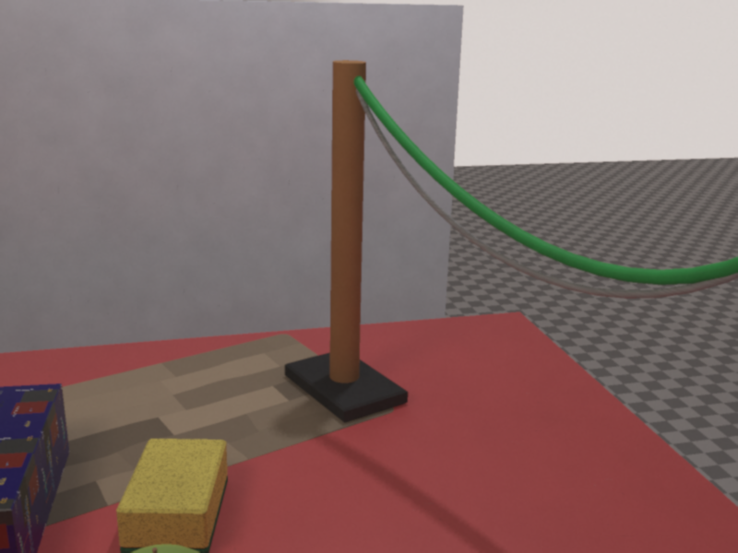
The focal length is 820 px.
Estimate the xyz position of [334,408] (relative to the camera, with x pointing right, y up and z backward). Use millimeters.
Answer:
(-31, -120, -741)

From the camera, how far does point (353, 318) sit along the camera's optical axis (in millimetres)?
754

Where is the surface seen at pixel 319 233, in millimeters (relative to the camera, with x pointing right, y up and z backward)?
(-72, 63, -1198)

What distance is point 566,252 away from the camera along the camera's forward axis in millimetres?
519

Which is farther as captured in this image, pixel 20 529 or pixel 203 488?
pixel 203 488

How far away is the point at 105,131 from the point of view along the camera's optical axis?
107.6 centimetres

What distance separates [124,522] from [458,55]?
828 mm

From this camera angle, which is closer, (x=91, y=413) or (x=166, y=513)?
(x=166, y=513)

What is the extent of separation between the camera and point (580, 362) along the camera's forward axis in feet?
8.792

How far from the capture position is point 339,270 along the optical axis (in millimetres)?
737

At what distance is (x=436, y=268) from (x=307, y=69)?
36.2 centimetres

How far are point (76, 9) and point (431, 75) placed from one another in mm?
476

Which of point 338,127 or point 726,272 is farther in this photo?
point 338,127

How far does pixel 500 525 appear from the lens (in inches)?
23.63

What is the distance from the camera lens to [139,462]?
0.599 metres

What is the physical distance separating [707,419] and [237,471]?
6.608 feet

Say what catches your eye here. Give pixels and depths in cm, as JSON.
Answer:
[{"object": "sponge", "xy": [173, 495], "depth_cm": 56.2}]

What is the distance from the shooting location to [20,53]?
1020 mm
